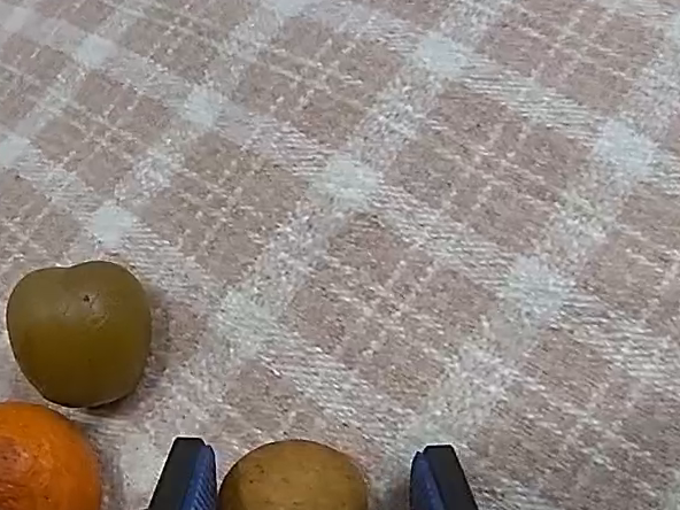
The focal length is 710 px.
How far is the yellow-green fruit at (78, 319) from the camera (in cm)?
15.2
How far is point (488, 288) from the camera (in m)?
0.139
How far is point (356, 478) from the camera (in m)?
0.124
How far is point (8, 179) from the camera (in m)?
0.192
